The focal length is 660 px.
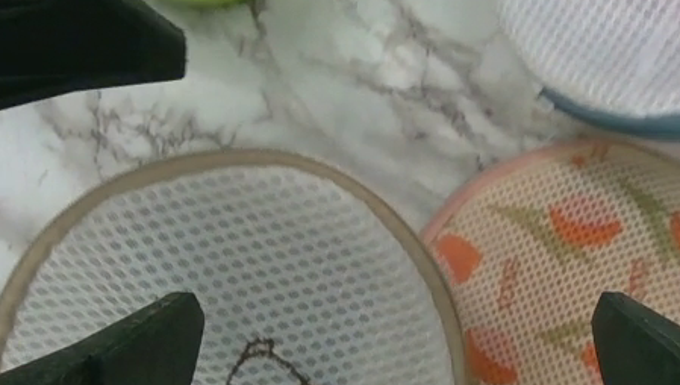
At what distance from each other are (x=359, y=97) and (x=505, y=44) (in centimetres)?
8.0

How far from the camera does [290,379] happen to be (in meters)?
0.22

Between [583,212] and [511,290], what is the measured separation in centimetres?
4.4

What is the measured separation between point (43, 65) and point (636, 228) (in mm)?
214

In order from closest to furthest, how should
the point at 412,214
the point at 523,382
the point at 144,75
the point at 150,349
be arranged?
the point at 150,349, the point at 144,75, the point at 523,382, the point at 412,214

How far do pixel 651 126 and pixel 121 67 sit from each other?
155mm

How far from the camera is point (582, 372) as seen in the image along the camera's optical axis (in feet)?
0.79

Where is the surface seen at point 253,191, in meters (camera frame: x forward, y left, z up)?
(0.213, 0.026, 0.000)

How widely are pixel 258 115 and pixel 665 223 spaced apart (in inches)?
8.49

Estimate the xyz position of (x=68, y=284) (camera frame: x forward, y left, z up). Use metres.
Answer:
(0.216, 0.084, -0.029)

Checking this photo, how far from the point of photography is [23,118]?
41.2 cm

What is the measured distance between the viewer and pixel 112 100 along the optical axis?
1.299ft

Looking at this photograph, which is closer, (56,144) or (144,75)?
(144,75)

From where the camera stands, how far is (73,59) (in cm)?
17.2

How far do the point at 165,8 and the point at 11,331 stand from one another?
233 mm

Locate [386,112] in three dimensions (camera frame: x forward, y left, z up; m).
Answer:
(0.344, -0.025, 0.041)

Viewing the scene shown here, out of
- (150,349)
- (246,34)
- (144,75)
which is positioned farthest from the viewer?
(246,34)

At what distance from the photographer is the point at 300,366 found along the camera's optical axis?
21.7 centimetres

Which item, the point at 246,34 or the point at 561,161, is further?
the point at 246,34

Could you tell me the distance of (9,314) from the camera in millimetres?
221

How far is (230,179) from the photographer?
213mm

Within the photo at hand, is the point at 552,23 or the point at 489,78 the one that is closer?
the point at 552,23

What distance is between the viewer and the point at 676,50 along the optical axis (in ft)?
0.67
